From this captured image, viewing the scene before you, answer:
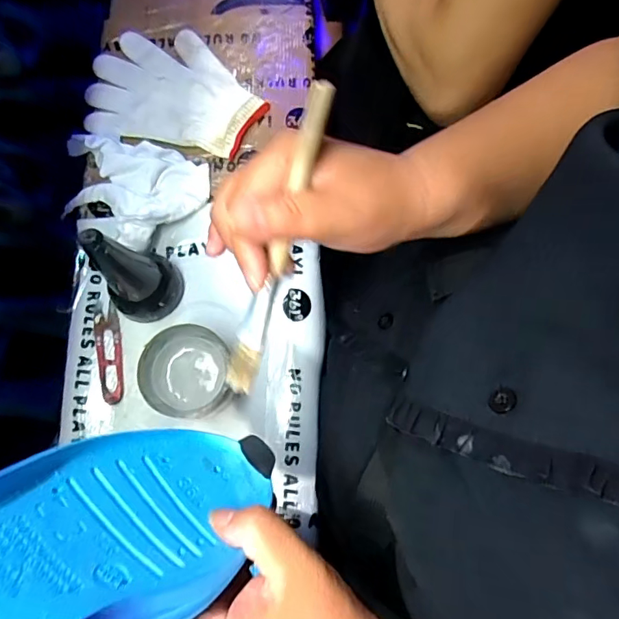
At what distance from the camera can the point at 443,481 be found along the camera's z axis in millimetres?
225

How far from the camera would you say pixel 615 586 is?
15.8 cm

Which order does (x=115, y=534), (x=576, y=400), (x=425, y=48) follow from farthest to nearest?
1. (x=425, y=48)
2. (x=115, y=534)
3. (x=576, y=400)

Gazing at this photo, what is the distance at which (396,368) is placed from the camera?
31.2cm

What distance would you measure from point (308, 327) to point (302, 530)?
190 millimetres

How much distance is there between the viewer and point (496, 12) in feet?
1.336

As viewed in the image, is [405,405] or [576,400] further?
[405,405]

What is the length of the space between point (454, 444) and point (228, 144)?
0.429 m

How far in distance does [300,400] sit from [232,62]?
1.293ft

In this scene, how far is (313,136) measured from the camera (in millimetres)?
224

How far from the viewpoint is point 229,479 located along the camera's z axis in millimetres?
280

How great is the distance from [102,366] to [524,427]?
1.324 ft

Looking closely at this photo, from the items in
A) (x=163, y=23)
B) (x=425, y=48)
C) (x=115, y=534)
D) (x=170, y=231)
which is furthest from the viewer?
(x=163, y=23)

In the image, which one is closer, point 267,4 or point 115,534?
point 115,534

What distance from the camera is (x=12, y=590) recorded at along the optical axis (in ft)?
0.557

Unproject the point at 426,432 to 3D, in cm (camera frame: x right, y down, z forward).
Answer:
(5.5, 5.8, 22.7)

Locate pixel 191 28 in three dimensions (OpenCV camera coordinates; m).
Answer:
(-0.138, -0.329, 0.579)

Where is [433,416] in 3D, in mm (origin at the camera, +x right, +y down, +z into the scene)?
(59, 51, 229)

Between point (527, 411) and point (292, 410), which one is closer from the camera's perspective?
point (527, 411)

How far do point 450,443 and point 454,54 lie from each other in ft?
1.206

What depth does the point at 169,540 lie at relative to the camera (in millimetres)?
230

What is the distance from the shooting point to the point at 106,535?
0.704ft

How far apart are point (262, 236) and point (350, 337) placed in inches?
6.08
